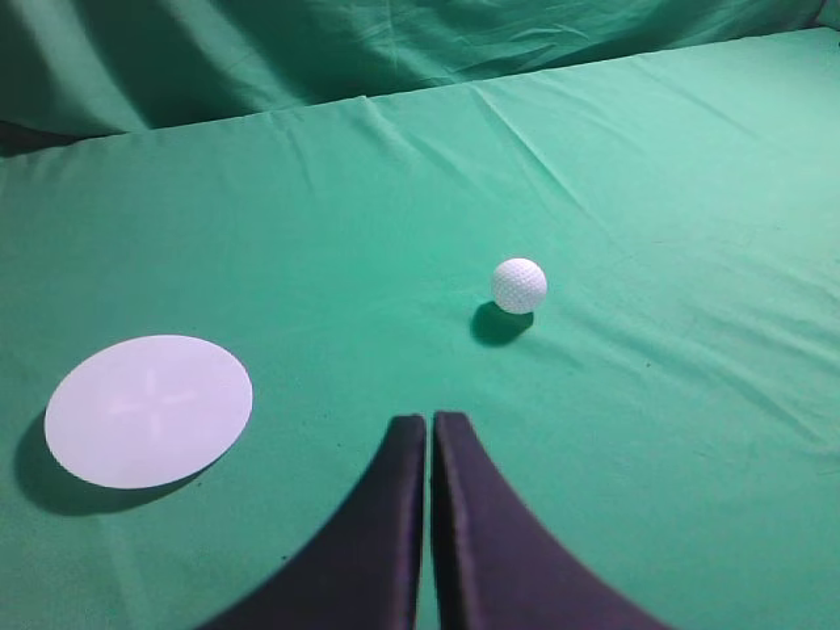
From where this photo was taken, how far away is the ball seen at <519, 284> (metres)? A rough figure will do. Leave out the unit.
0.44
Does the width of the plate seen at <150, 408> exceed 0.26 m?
No
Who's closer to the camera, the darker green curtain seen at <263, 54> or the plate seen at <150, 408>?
plate
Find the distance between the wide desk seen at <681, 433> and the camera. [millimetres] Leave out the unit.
388
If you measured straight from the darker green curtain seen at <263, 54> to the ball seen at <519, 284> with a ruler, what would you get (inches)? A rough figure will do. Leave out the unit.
18
